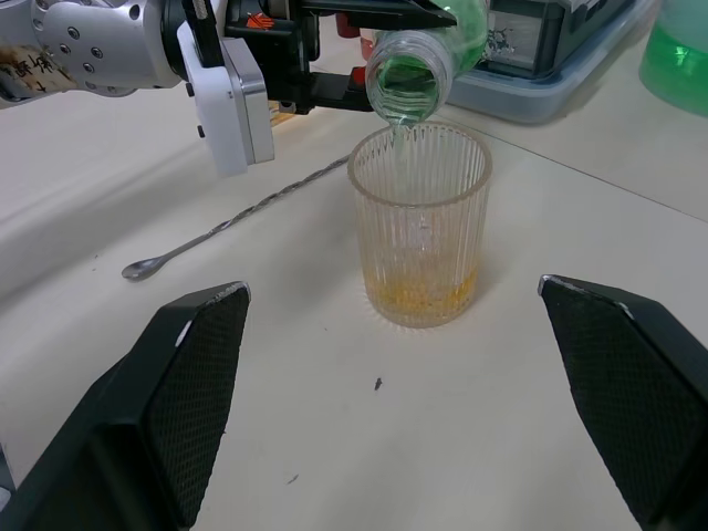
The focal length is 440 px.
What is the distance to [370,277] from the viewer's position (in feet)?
0.798

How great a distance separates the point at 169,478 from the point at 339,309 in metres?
0.202

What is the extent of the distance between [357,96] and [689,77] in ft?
0.931

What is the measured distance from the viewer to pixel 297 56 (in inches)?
8.48

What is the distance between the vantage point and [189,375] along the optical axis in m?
0.069

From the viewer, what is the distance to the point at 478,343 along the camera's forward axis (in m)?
0.239

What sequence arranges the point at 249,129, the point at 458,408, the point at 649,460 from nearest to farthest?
1. the point at 649,460
2. the point at 249,129
3. the point at 458,408

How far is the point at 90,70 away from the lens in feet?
0.778

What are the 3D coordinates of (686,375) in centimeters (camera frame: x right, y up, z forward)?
(4.7, -1.6, 6.1)

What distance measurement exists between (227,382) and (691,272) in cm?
28.0

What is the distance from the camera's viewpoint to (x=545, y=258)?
272mm

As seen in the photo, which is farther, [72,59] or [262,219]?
[262,219]

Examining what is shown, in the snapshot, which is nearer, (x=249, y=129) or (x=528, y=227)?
(x=249, y=129)

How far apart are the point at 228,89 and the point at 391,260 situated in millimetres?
106

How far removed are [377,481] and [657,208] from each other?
0.839ft

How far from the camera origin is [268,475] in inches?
7.95

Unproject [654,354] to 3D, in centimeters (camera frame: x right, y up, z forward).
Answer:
(4.6, -1.4, 6.6)

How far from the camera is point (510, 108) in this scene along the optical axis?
0.359 m

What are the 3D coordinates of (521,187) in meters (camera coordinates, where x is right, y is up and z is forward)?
(0.124, 0.055, 0.319)

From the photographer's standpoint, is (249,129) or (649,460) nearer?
(649,460)

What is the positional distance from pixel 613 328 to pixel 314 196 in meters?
0.277

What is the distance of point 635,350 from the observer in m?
0.070

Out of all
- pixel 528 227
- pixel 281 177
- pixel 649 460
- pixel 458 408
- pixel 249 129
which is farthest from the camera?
pixel 281 177
